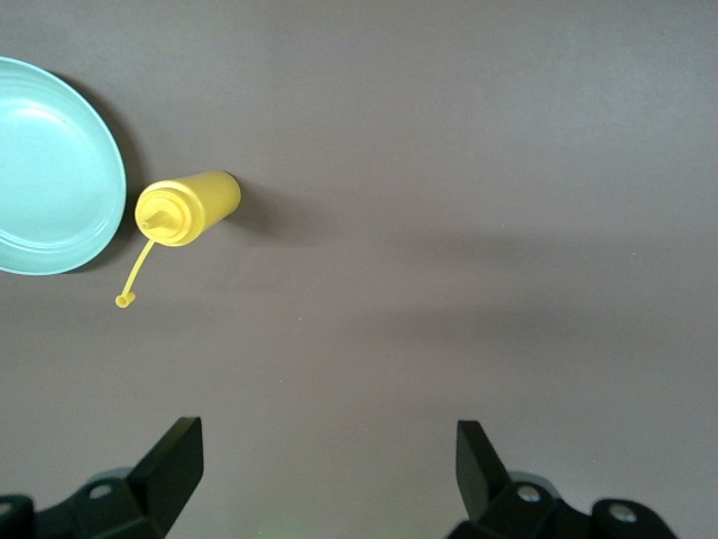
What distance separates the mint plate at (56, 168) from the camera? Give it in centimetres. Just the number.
42.1
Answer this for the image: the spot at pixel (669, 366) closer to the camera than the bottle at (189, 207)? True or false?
false
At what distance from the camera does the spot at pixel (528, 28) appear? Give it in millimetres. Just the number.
410
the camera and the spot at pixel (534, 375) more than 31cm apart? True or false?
true
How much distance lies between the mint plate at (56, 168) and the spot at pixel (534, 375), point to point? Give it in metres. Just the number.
0.565
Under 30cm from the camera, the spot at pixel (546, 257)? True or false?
false
